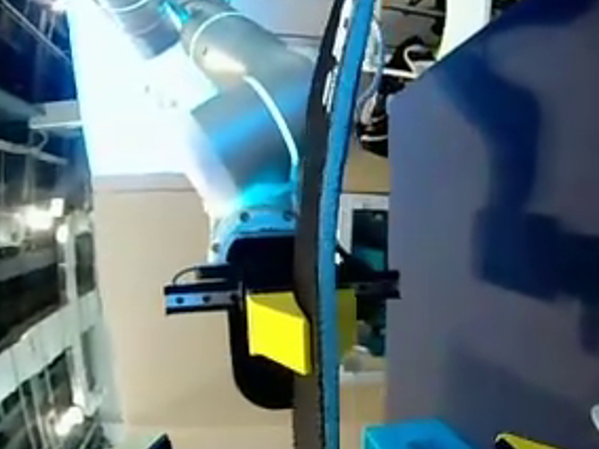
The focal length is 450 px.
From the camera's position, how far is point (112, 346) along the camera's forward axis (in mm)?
2395

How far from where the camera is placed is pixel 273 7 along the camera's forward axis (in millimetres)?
2045

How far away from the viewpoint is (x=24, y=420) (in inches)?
216.62

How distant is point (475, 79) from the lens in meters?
0.624

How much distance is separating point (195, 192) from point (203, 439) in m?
1.515

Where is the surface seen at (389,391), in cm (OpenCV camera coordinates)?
(20.5, 38.4, 96.5)

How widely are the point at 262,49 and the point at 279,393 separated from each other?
0.326 metres

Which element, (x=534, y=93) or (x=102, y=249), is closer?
(x=534, y=93)

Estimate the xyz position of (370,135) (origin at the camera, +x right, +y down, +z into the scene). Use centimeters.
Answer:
(27.4, -35.3, 172.6)

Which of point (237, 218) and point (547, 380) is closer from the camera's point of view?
point (237, 218)

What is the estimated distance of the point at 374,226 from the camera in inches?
72.05

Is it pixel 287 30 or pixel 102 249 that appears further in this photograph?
pixel 102 249

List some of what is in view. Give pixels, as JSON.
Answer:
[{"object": "insole", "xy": [330, 287]}]

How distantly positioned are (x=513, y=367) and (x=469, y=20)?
116.9cm

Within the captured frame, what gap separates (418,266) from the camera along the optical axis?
2.753 ft

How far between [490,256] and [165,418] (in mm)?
2528

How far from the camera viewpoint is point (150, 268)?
7.599 ft

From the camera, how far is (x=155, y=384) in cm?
247.8
